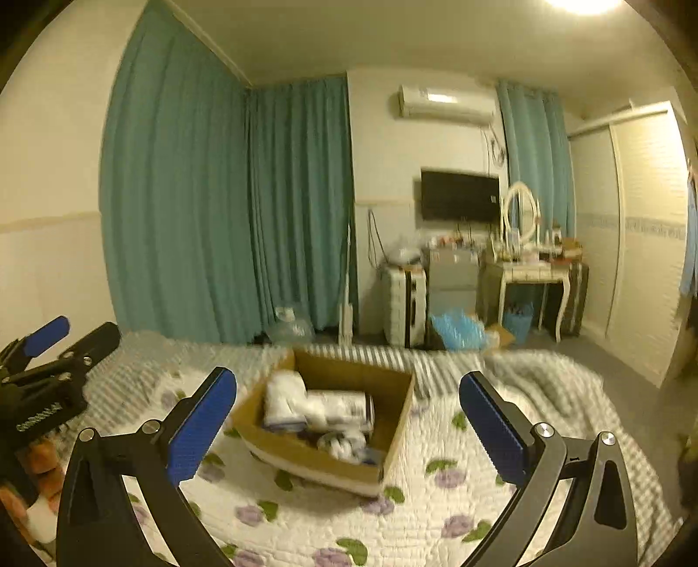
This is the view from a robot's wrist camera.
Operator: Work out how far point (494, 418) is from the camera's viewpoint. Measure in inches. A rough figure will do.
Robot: Maybe 3 inches.
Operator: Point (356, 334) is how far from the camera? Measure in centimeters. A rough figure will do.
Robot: About 231 centimeters from the camera.
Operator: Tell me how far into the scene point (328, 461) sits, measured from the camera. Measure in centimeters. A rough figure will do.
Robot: Somewhere near 26 centimeters.
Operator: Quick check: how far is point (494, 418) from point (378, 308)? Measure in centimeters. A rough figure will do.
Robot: Looks like 219 centimeters.
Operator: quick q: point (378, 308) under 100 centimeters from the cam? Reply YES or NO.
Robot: NO.
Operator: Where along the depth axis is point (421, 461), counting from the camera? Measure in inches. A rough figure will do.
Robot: The depth is 13 inches.
